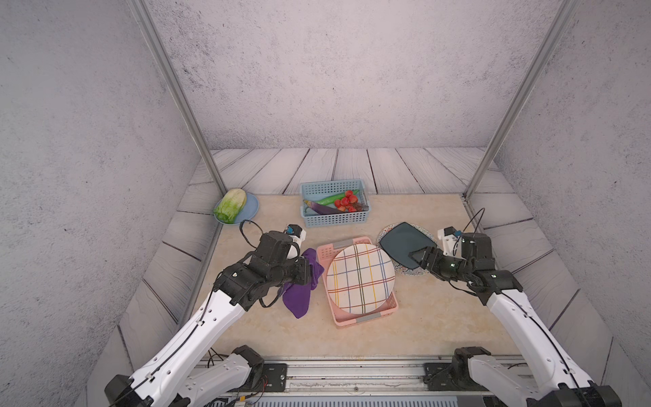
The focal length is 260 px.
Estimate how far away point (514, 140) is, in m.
0.96
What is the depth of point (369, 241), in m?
0.97
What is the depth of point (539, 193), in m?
0.84
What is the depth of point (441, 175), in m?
1.19
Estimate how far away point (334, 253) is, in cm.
98.4
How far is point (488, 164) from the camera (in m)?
1.11
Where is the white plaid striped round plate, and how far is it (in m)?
(360, 278), 0.905 m
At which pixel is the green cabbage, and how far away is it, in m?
(236, 198), 1.149 m
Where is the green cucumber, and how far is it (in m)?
(327, 201), 1.184 m
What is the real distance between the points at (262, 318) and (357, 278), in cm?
35.2
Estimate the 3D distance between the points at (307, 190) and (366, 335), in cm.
66.8
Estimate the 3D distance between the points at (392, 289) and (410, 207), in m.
0.48
